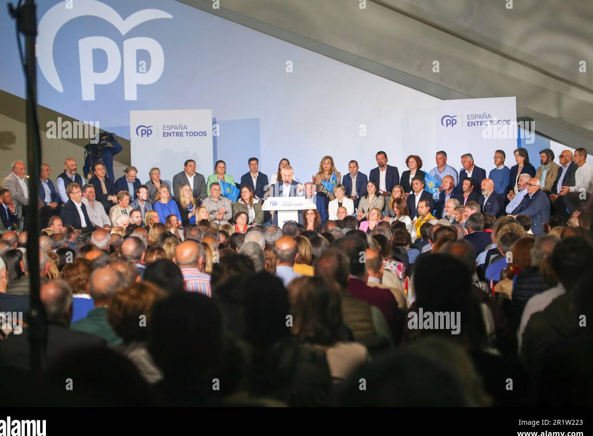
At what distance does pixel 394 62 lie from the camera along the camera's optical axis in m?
10.8

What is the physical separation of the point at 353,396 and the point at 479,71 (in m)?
10.4

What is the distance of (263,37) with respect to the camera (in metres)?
11.2

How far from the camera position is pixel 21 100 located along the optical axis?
11.9m

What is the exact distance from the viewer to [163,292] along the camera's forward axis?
2.65 meters

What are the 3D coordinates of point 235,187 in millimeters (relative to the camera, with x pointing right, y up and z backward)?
(-911, 452, -9326)

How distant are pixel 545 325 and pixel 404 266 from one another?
1760mm

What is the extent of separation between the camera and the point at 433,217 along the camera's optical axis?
7972mm

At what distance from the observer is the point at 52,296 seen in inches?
106

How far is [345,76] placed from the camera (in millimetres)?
11217

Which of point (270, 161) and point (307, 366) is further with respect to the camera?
point (270, 161)

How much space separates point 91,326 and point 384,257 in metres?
2.17

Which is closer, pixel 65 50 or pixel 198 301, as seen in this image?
pixel 198 301

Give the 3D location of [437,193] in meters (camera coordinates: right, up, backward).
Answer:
(1.98, 0.34, -8.76)

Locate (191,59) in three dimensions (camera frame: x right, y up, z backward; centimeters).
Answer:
(-190, 288, -1126)

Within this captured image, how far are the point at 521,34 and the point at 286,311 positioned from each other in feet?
30.6

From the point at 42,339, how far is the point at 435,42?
998 centimetres

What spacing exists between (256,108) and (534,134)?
4838 millimetres

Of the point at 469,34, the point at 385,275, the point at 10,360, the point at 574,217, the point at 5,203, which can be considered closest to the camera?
the point at 10,360

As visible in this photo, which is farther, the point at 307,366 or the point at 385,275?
the point at 385,275

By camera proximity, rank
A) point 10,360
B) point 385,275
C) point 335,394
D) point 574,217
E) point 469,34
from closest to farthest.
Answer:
point 335,394, point 10,360, point 385,275, point 574,217, point 469,34

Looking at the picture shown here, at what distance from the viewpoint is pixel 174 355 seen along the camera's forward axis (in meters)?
2.26

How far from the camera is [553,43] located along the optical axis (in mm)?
10338
